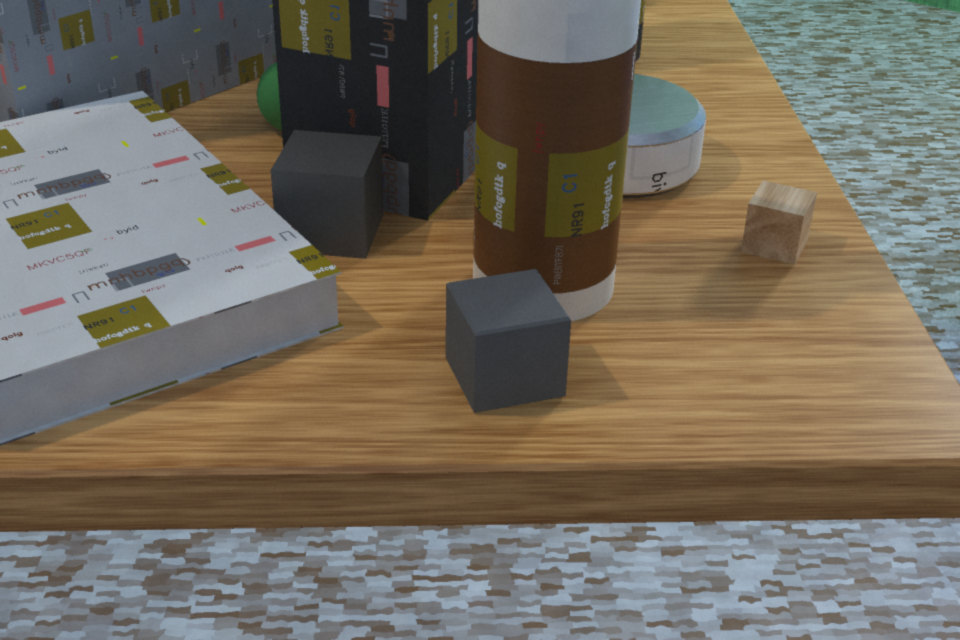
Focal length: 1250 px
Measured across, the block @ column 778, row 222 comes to 28 millimeters.
